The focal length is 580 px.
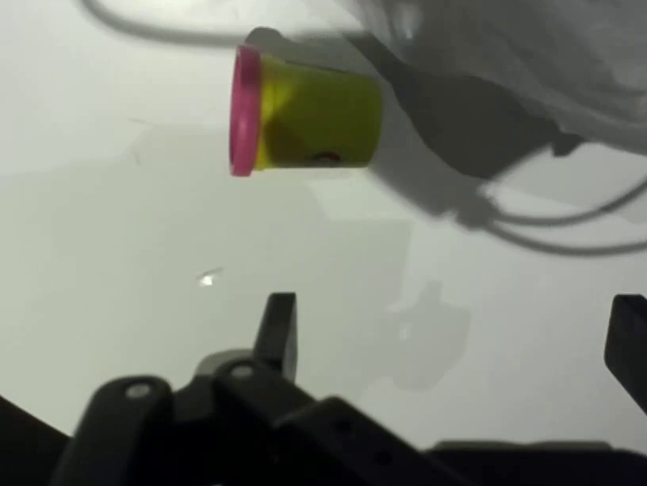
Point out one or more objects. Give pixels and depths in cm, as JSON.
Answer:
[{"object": "pink lid", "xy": [244, 112], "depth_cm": 20.6}]

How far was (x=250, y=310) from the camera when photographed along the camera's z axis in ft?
1.06

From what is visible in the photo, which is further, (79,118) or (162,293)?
(162,293)

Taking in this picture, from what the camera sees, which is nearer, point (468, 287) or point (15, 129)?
point (15, 129)

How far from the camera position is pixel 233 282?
1.022 ft

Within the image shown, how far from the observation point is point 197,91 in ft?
0.83

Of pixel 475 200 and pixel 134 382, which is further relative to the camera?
pixel 475 200

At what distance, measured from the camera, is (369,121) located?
0.749ft

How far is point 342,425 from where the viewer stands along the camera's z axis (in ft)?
0.30

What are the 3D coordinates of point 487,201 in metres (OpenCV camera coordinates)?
(0.083, -0.021, 0.290)

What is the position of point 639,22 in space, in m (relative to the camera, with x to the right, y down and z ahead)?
(0.126, -0.088, 0.227)

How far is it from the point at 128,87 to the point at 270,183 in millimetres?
75

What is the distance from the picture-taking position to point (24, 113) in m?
0.26

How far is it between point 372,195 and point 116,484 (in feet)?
0.70

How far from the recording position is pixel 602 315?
1.121 ft

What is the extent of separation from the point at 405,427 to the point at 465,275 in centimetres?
12.8

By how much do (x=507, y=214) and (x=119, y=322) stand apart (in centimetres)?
21.6

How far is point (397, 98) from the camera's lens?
25.8cm
